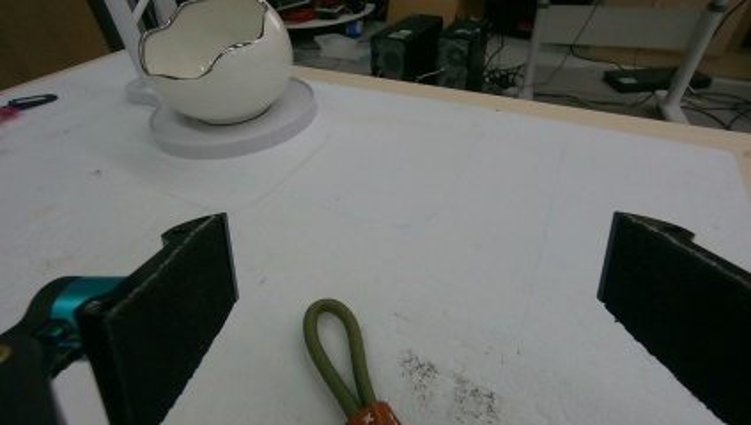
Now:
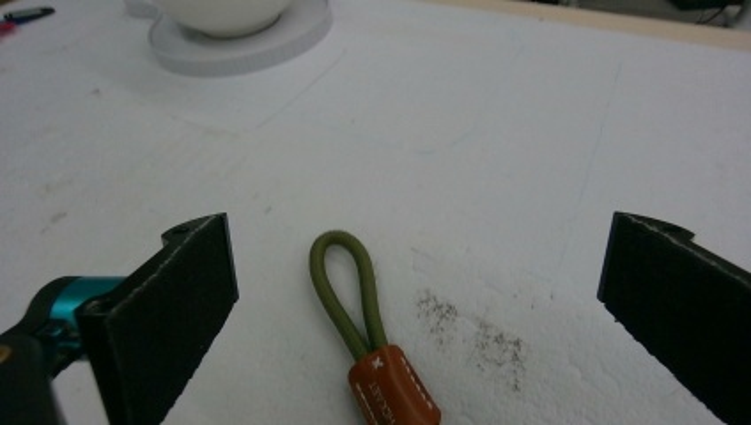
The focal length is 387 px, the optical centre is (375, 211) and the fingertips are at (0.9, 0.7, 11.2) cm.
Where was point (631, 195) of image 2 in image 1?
[580, 261]
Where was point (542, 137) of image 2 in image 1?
[503, 212]
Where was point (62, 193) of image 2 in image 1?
[63, 269]
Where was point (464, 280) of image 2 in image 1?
[442, 341]
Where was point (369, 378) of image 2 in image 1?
out of view
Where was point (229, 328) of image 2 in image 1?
[229, 394]
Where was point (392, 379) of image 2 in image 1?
out of view
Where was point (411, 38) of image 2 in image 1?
[387, 125]
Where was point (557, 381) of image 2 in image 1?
out of view
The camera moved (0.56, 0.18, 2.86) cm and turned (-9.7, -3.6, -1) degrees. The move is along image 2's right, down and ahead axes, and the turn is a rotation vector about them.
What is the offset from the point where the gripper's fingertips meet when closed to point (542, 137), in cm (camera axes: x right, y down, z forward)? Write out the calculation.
In image 1: (503, 212)
Lens distortion: small
Corrected for the turn = (503, 212) rotated by (9.7, 3.6, 1) degrees = (533, 148)
Shift in y = 148 − 137 = 11 px
Pixels from centre = 148 − 211 = -63 px
Depth = (focal length × move down − pixels from centre × move ahead) / shift = (387 × 0.18 − (-63) × 2.86) / 11 = (69.66 − (-180.18)) / 11 = 249.84 / 11 = 22.7 cm
Right of the camera = (x − centre x) × depth / focal length = (542 − 375) × 22.7 / 387 = 9.8 cm
Down from the camera = (y − centre y) × depth / focal length = (137 − 211) × 22.7 / 387 = -4.3 cm
From the fingertips = (right, down, depth) − fingertips = (9.8, -4.3, 22.7) − (0.9, 0.7, 11.2) = (8.9, -5.0, 11.5) cm
If I closed now, would that point be between the fingertips? no
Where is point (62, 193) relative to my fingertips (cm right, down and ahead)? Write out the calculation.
In image 1: (63, 269)
Lens distortion: small
Corrected for the turn = (63, 269) rotated by (9.7, 3.6, 1) degrees = (104, 197)
Shift in x = 104 − 62 = 42 px
Pixels from centre = 104 − 375 = -271 px
Depth = (focal length × move right − pixels from centre × move ahead) / shift = (387 × 0.56 − (-271) × 2.86) / 42 = (216.72 − (-775.06)) / 42 = 991.78 / 42 = 23.6 cm
Right of the camera ≈ -19.3 cm
Down from the camera ≈ -1.1 cm
From the fingertips = (right, down, depth) − fingertips = (-19.3, -1.1, 23.6) − (0.9, 0.7, 11.2) = (-20.2, -1.8, 12.4) cm
If I closed now, would that point be between the fingertips? no
